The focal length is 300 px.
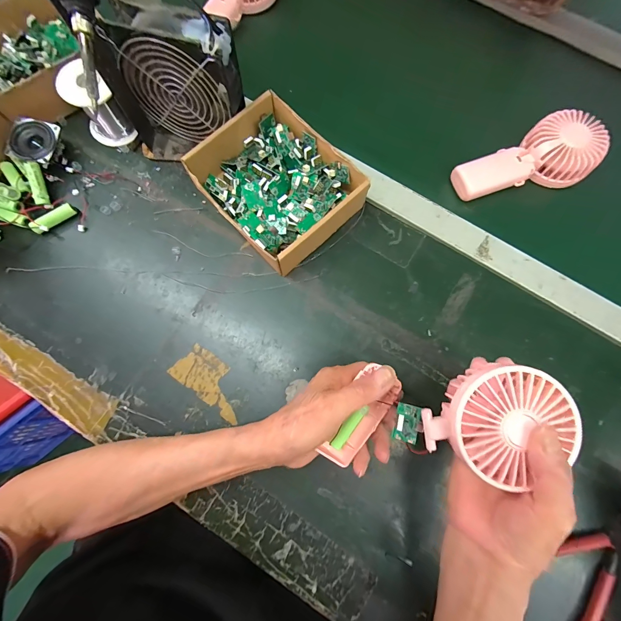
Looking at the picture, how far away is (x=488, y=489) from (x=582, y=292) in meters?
0.272

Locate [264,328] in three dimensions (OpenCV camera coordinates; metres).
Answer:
(-0.052, 0.020, 0.345)

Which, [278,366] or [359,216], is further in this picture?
[359,216]

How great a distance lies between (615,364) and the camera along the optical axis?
346mm

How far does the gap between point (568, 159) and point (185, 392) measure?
52.2cm

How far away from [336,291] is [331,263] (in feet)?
0.113

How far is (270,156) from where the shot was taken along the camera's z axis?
0.368 metres

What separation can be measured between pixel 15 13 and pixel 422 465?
2.391 ft

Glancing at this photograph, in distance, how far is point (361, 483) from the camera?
31.4 cm

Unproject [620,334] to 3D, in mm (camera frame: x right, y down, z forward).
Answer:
(350, 27, 341)

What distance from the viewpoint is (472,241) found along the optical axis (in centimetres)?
36.9

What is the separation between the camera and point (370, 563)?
297 mm

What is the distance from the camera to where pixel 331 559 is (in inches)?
11.70

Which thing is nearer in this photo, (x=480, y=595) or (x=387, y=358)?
(x=480, y=595)

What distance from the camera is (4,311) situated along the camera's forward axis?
0.341 metres

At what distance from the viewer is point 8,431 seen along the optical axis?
684mm

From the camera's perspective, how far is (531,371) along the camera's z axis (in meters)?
0.222

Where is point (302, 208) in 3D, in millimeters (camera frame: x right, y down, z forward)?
(-9, -118, 348)

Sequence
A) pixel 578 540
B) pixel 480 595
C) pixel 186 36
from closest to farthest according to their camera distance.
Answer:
1. pixel 480 595
2. pixel 186 36
3. pixel 578 540

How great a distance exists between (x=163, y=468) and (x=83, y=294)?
223mm

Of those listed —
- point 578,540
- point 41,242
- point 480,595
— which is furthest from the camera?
point 41,242

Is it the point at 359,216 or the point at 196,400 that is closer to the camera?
the point at 196,400

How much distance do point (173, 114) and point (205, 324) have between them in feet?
0.804
